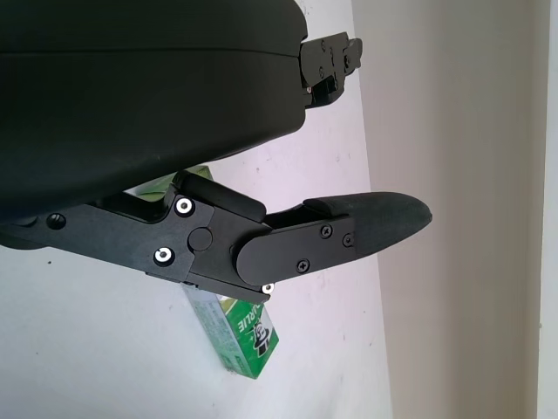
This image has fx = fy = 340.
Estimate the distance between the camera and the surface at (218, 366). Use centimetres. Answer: 13.1
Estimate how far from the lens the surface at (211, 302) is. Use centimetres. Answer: 11.0
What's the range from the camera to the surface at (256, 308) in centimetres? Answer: 12.1
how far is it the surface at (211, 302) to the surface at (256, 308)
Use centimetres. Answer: 1.8
